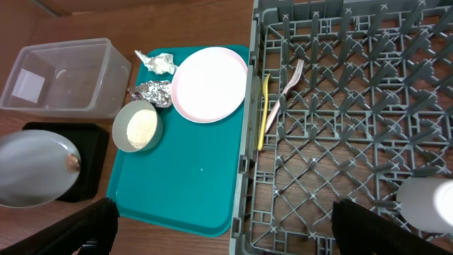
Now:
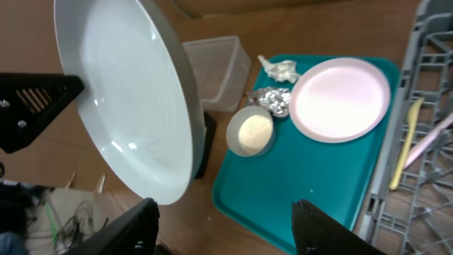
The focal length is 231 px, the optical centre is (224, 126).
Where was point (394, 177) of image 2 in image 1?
[259, 140]
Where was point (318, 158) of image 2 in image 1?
[203, 139]
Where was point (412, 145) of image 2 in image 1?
[268, 112]
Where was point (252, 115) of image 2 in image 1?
[137, 111]
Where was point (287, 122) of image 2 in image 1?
[172, 112]
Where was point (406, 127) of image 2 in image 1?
[263, 98]
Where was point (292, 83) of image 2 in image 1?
[172, 74]
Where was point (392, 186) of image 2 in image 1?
[258, 148]
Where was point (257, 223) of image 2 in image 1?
[157, 215]
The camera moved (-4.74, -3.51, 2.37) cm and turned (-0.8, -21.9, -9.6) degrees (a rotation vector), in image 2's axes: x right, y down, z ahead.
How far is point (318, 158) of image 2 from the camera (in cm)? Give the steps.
Same point in image 1: (203, 139)
Lens distortion: small
Corrected for the turn = (203, 139) rotated by (0.8, 21.9, 9.6) degrees = (291, 140)
Disparity in x = 291 - 318 = -27 px
Pixels from centre = 291 - 224 = 67 px
Depth = (focal length × move right - pixels from centre × move ahead) / disparity = (231 × (-4.74) - 67 × 2.37) / (-27) = (-1094.94 - 158.79) / (-27) = -1253.73 / (-27) = 46.4 cm
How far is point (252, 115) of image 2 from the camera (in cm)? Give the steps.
Same point in image 1: (137, 111)
Lens distortion: small
Corrected for the turn = (137, 111) rotated by (0.8, 21.9, 9.6) degrees = (232, 102)
Disparity in x = 232 - 252 = -20 px
Pixels from centre = 232 - 224 = 8 px
Depth = (focal length × move right - pixels from centre × move ahead) / disparity = (231 × (-4.74) - 8 × 2.37) / (-20) = (-1094.94 - 18.96) / (-20) = -1113.9 / (-20) = 55.7 cm
